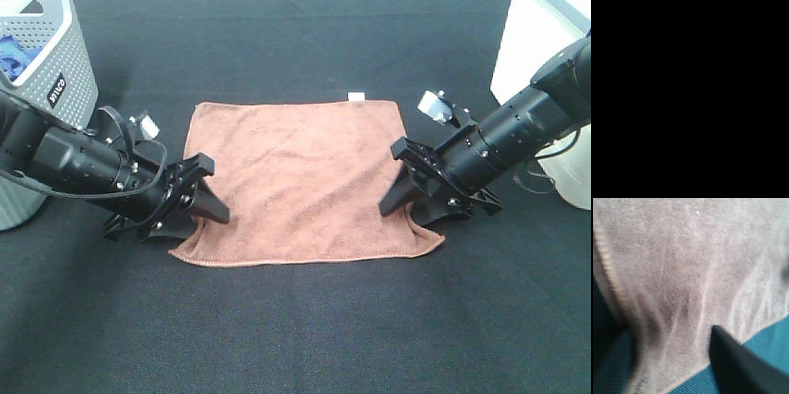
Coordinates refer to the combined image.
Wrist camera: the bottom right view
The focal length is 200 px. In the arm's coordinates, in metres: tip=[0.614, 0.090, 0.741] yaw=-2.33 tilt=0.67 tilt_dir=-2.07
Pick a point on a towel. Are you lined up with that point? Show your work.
Towel: pixel (694, 279)
Spot straight below the gripper: (656, 332)
Gap right in the image ≈ 0.035 m
Gap up in the image ≈ 0.031 m
Image right, in the arm's axes = (cos(yaw), sin(yaw)) = (cos(-2.33), sin(-2.33)) = (-0.688, -0.725)
Image up, in the arm's axes = (-sin(yaw), cos(yaw)) = (0.725, -0.688)
Move = gap right · image right + gap up · image up = 0.035 · (-0.688, -0.725) + 0.031 · (0.725, -0.688) = (-0.002, -0.047) m
Goal = tip + move = (0.614, 0.090) + (-0.002, -0.047) = (0.612, 0.043) m
Length of the move = √((-0.002)² + (-0.047)²) = 0.047 m
Lined up (within 0.02 m)? 0.047 ≥ 0.02, so no
